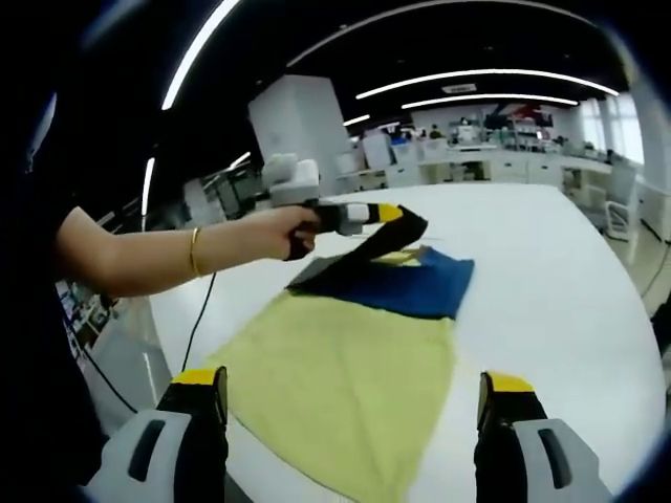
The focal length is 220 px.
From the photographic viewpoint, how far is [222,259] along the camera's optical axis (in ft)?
0.708

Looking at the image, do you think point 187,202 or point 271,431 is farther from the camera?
point 187,202

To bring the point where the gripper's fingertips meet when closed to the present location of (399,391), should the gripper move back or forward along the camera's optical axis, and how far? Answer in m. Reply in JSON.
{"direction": "forward", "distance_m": 0.074}

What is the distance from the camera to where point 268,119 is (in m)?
2.617

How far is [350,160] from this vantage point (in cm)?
251.5

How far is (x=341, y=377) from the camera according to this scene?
23.8cm

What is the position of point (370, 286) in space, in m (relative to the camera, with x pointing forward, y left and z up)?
(0.381, -0.039, -0.030)

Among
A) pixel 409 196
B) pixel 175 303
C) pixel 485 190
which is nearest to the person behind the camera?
pixel 175 303

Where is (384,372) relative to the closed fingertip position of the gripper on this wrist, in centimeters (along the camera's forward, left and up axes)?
(10.1, -3.0, -6.1)

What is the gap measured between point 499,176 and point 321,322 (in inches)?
88.20

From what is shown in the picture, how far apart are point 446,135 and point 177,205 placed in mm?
7036

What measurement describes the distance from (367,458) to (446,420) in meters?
0.080

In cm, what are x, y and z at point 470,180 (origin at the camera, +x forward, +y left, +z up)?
(397.6, -261.7, 189.8)

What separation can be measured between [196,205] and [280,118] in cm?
327.2

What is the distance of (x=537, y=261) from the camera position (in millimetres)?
295

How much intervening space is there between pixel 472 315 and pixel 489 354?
0.221 ft

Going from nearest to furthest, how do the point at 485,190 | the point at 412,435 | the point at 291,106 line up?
the point at 412,435, the point at 485,190, the point at 291,106

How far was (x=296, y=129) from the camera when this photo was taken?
2.534 meters

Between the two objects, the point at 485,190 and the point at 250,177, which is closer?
the point at 485,190

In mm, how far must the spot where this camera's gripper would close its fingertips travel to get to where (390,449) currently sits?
110

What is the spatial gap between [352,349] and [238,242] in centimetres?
18.9

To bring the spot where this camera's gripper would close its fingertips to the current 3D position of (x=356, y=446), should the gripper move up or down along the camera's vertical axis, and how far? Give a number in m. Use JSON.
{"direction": "down", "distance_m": 0.110}

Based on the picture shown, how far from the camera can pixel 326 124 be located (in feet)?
9.275

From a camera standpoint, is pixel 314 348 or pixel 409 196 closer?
pixel 314 348

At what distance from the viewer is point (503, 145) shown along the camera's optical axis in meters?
3.713

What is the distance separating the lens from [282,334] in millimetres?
335

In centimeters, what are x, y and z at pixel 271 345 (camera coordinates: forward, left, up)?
(31.9, 11.9, -11.8)
